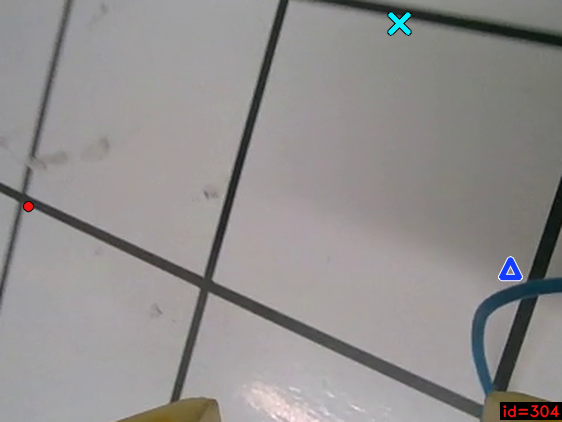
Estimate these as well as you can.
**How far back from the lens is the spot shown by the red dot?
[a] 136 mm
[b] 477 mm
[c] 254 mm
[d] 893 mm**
[c]

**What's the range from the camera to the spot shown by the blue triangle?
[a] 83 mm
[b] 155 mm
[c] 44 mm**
[b]

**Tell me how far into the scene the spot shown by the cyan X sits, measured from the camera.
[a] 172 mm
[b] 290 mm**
[a]

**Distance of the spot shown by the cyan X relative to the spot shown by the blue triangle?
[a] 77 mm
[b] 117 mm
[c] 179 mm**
[a]

